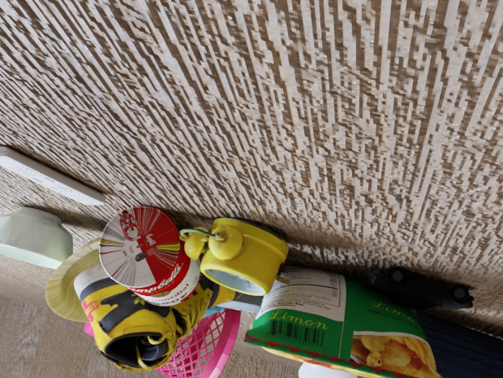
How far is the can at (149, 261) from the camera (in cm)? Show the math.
Edge pixels: (100, 261), (198, 261)
Real span across the view ≈ 10.8 cm
Apparent span = 198 − 100 = 98 px
Focal length ≈ 740 px
Distance = focal length × real span ÷ apparent span = 740 × 10.8 ÷ 98 = 81.6 cm
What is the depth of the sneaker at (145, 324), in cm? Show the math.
Edge pixels: (74, 279), (236, 295)
Real span across the view ≈ 20.1 cm
Apparent span = √((236 − 74)² + (295 − 279)²) = 163 px
Distance = focal length × real span ÷ apparent span = 740 × 20.1 ÷ 163 = 91.3 cm
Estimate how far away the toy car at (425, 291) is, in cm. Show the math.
Edge pixels: (365, 276), (472, 306)
Real span across the view ≈ 11.5 cm
Apparent span = √((472 − 365)² + (306 − 276)²) = 111 px
Distance = focal length × real span ÷ apparent span = 740 × 11.5 ÷ 111 = 76.7 cm
